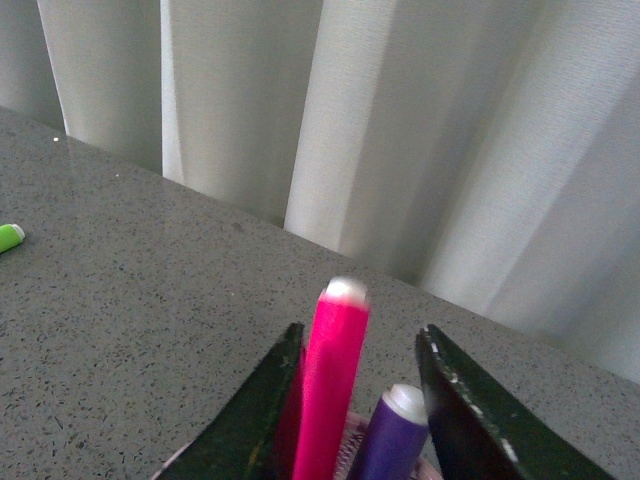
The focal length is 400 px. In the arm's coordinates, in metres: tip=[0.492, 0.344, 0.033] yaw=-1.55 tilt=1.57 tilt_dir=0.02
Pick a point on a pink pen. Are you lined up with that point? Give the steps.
Pink pen: at (328, 385)
Where the gripper would land, going straight down: (348, 347)
Offset right in the image: about -0.003 m
Offset up in the image: about -0.004 m
Image right, in the arm's axes = (cos(yaw), sin(yaw)) = (cos(-1.55), sin(-1.55)) = (0.021, -1.000)
Image up, in the arm's axes = (-sin(yaw), cos(yaw)) = (1.000, 0.021)
Move = offset right * image right + offset up * image up = -0.003 * (0.021, -1.000) + (-0.004) * (1.000, 0.021) = (-0.004, 0.003) m
New position = tip + move = (0.492, 0.344) + (-0.004, 0.003) = (0.488, 0.347) m
Distance to move = sqrt((-0.004)^2 + 0.003^2) = 0.005 m
Lined up (within 0.02 m)? 0.005 < 0.02, so yes
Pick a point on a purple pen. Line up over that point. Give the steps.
Purple pen: at (385, 436)
Where the gripper would land, going straight down: (348, 347)
Offset right in the image: about 0.012 m
Offset up in the image: about -0.015 m
Image right, in the arm's axes = (cos(yaw), sin(yaw)) = (cos(-1.55), sin(-1.55)) = (0.021, -1.000)
Image up, in the arm's axes = (-sin(yaw), cos(yaw)) = (1.000, 0.021)
Move = offset right * image right + offset up * image up = 0.012 * (0.021, -1.000) + (-0.015) * (1.000, 0.021) = (-0.015, -0.012) m
New position = tip + move = (0.492, 0.344) + (-0.015, -0.012) = (0.477, 0.332) m
Distance to move = sqrt((-0.015)^2 + (-0.012)^2) = 0.019 m
Lined up before the move (within 0.02 m)? 0.019 < 0.02, so yes
